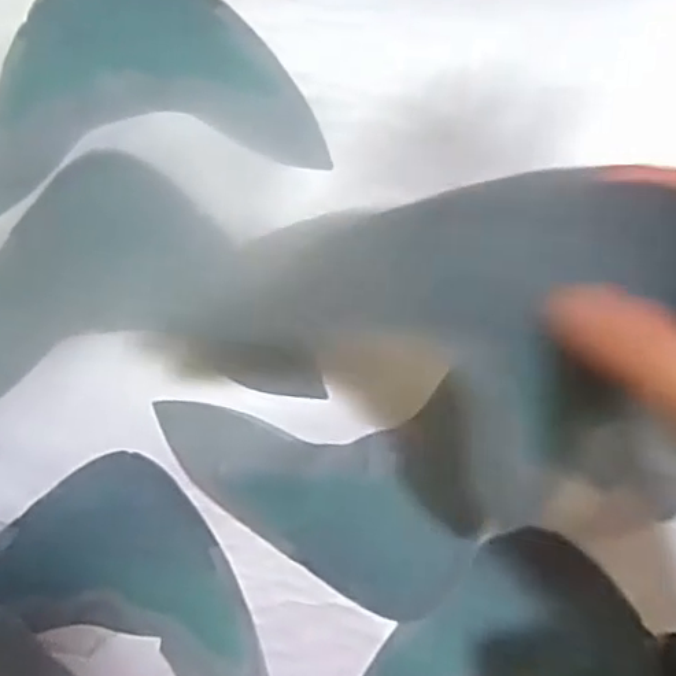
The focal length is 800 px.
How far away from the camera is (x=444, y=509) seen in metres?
0.40

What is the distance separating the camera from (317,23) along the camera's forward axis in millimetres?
351

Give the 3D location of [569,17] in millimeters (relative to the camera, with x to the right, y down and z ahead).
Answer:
(104, -146, 362)

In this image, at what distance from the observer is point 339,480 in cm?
39.6

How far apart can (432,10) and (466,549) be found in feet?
0.81

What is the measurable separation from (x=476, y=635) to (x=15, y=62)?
1.093ft

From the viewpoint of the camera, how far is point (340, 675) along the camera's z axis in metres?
0.41

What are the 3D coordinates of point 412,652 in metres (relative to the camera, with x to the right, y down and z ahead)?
(0.029, 0.136, 0.410)

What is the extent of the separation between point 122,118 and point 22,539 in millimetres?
196

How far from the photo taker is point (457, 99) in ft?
1.21

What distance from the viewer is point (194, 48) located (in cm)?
34.4

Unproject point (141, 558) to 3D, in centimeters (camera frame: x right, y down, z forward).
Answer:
(-9.2, 9.8, 38.5)

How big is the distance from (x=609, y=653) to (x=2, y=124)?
13.88 inches

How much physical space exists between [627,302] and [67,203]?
0.23 m

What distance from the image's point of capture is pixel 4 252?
0.35 m

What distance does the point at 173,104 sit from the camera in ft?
1.16

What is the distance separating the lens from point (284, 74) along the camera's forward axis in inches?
14.02

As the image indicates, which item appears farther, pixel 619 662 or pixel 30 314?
pixel 619 662

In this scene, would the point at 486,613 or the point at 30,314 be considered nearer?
the point at 30,314

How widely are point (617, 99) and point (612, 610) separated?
223 mm
